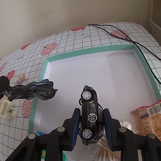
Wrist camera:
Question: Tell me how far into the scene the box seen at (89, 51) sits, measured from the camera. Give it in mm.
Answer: Around 229 millimetres

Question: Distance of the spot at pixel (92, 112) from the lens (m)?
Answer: Around 0.103 metres

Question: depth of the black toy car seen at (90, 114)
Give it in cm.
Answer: Around 10.1 centimetres

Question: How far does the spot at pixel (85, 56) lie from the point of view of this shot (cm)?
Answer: Around 23.8 centimetres

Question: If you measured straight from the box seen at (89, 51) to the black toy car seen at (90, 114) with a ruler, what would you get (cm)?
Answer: Around 16.6 centimetres

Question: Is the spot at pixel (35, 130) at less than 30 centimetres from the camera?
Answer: Yes

